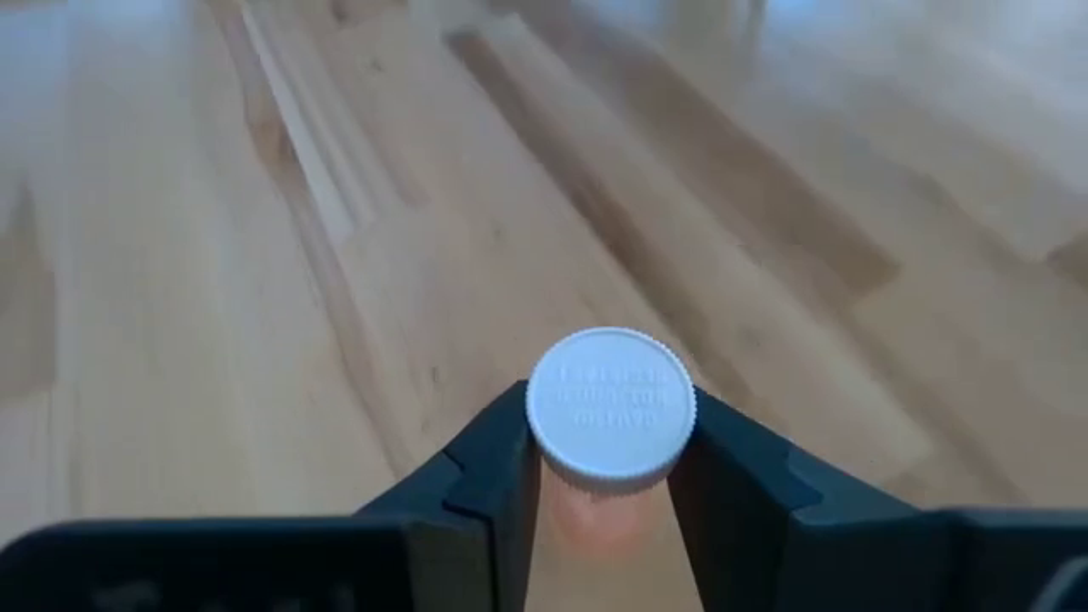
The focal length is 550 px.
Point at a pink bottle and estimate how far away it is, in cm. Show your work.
Position in the image: (611, 413)
Edge pixels: (543, 452), (693, 427)
Apparent size = sqrt((693 - 543)^2 + (452 - 427)^2) = 152 px
Real size ≈ 2.2 cm
Depth = focal length * real size / apparent size = 550 * 2.2 / 152 = 8.0 cm
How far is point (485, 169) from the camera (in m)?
0.228
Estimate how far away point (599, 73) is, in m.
0.265
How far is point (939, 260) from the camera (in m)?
0.195
